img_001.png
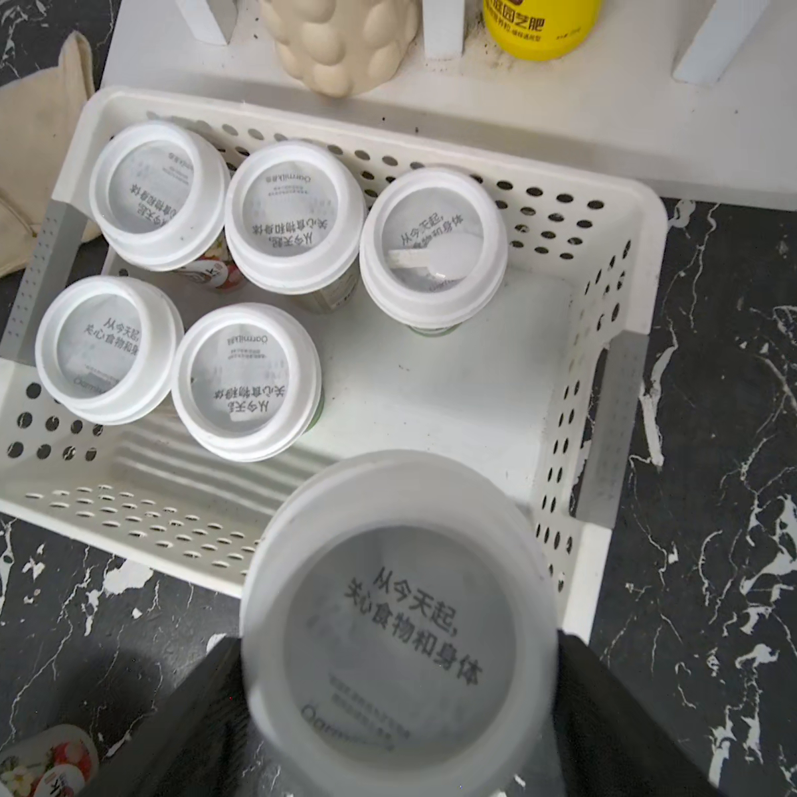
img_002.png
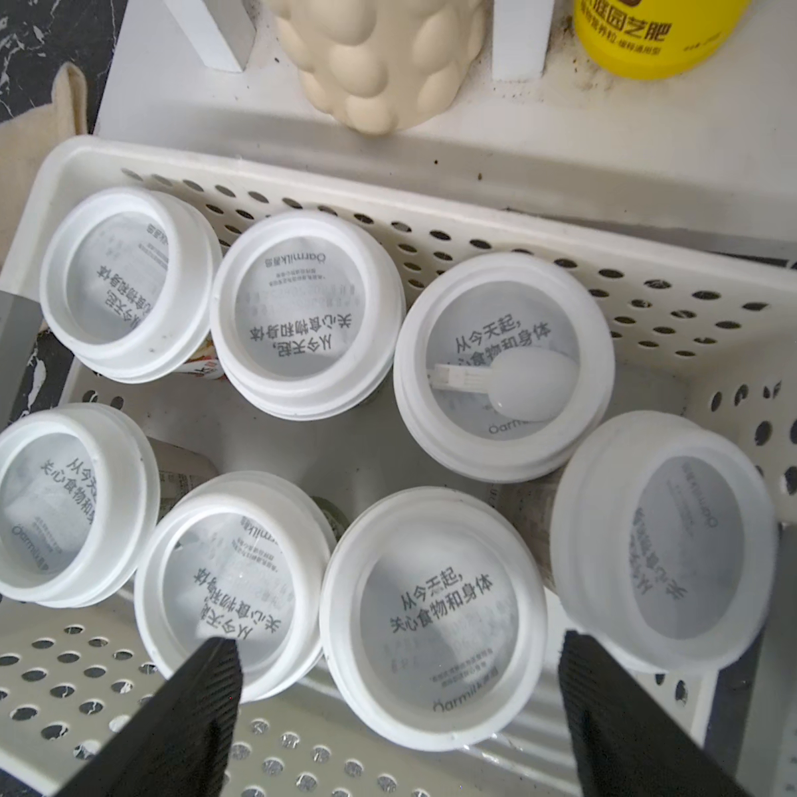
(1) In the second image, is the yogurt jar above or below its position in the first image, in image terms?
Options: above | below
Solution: below
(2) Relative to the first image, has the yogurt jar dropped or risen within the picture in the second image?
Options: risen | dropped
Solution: dropped
